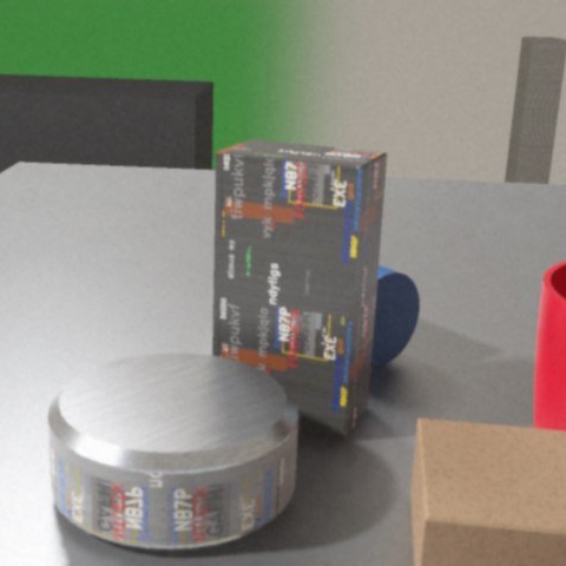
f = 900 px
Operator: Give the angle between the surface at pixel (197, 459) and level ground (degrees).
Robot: 45 degrees
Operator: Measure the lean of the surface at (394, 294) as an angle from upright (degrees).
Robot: 0 degrees
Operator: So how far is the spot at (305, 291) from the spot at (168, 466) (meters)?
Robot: 0.100 metres
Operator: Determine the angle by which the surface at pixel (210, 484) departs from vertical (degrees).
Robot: 0 degrees
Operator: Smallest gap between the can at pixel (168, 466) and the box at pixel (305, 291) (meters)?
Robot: 0.016 metres
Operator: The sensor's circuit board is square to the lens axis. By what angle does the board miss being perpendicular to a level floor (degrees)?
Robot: 18 degrees
